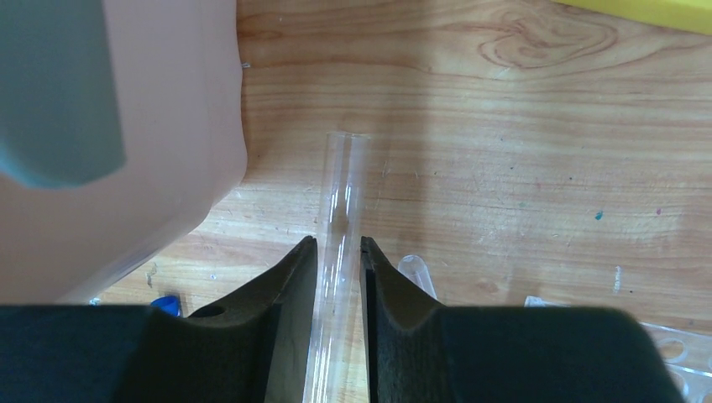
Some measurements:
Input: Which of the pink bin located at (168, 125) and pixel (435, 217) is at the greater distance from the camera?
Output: pixel (435, 217)
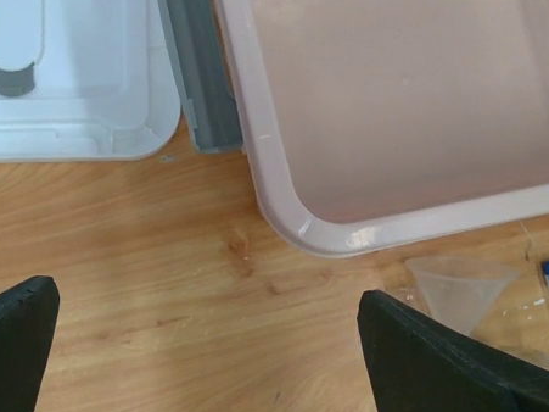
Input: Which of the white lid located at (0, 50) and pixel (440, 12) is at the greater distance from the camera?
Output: pixel (440, 12)
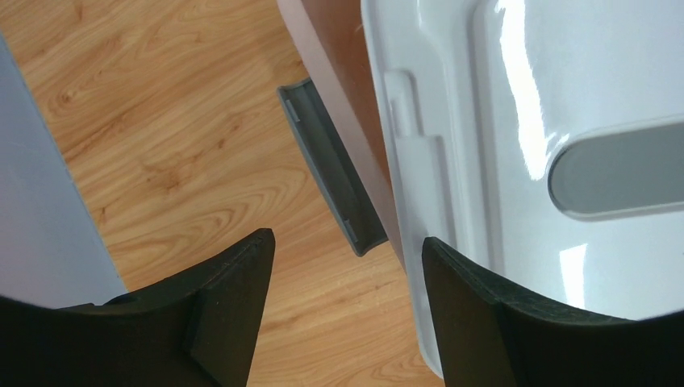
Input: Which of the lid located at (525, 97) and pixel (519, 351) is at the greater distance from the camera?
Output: lid located at (525, 97)
